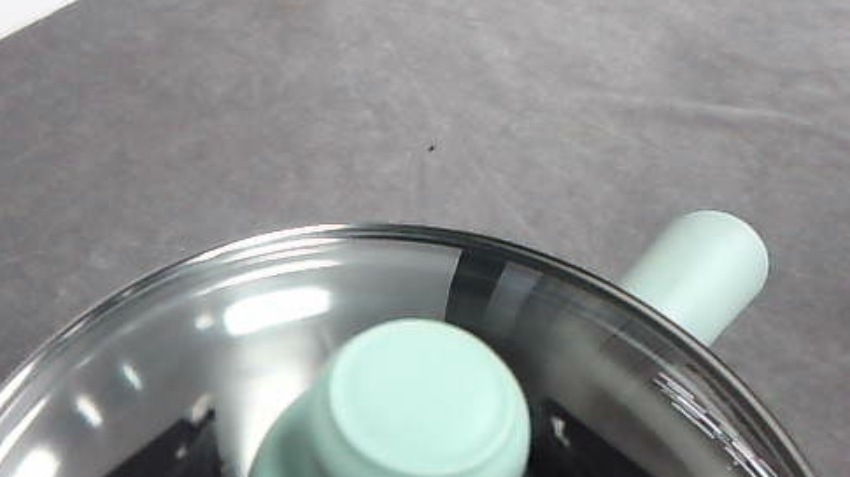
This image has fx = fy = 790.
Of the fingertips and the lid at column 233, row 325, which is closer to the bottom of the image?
The fingertips.
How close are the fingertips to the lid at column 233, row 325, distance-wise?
Approximately 71 mm.
